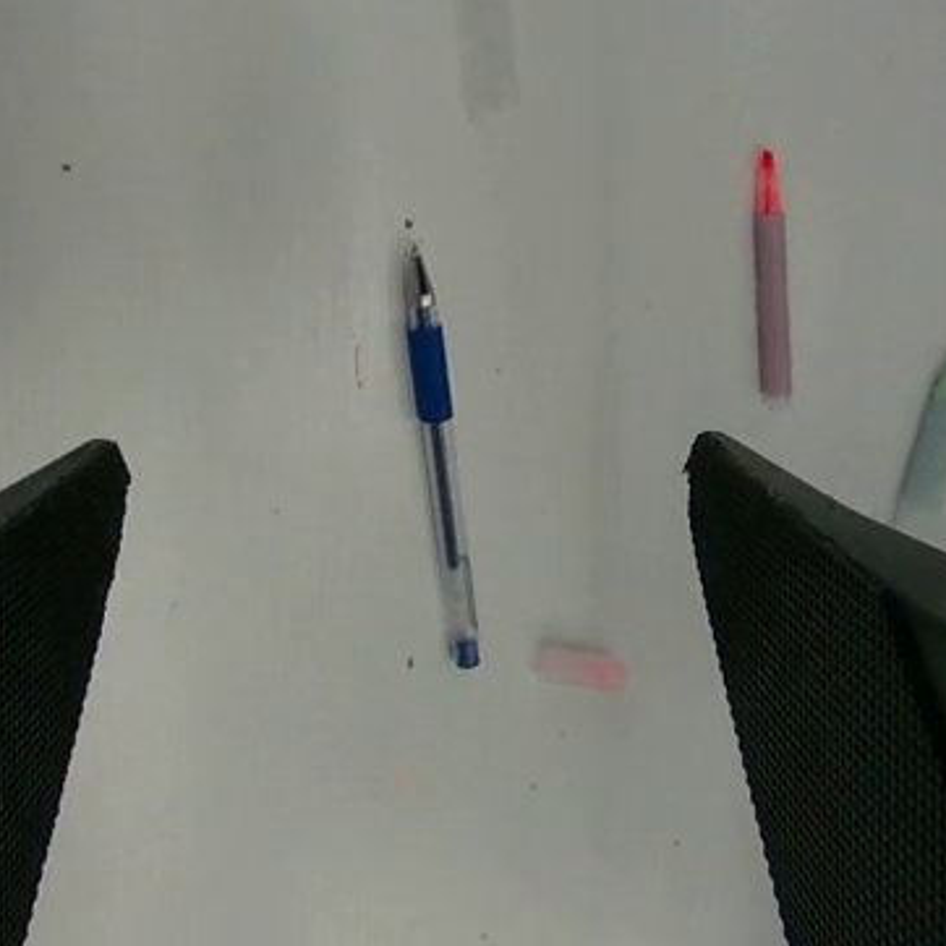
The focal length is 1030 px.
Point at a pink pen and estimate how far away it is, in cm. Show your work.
Position in the image: (772, 278)
Endpoints: (766, 150), (776, 398)
Span in the image = sqrt((776 - 766)^2 + (398 - 150)^2) = 248 px
True span ≈ 10.1 cm
Depth = focal length * true span / span in the image = 1030 * 10.1 / 248 = 41.9 cm
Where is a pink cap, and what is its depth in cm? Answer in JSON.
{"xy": [581, 670], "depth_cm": 37.2}
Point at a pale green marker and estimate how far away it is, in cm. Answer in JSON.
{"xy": [931, 432], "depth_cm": 51.0}
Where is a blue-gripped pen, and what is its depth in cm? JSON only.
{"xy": [440, 458], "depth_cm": 31.8}
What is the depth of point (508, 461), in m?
0.341
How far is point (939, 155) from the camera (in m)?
0.499
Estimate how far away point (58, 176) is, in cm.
24.2
